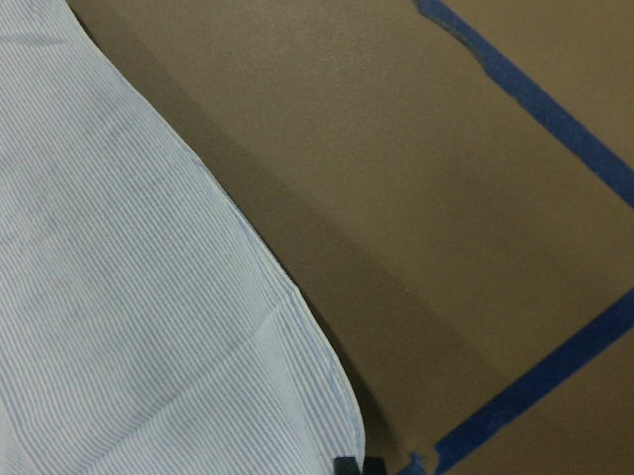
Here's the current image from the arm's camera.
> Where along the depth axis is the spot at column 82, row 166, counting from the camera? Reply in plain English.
In this image, the depth of the spot at column 82, row 166 is roughly 24.0 cm.
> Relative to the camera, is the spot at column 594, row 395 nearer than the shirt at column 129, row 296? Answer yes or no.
yes
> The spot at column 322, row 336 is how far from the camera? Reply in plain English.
Looking through the camera, the spot at column 322, row 336 is about 19.1 cm away.
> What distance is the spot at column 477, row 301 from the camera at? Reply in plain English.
The distance from the camera to the spot at column 477, row 301 is 18.0 cm.
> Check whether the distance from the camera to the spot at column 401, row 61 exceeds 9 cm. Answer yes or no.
yes
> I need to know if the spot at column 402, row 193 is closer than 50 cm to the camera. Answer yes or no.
yes
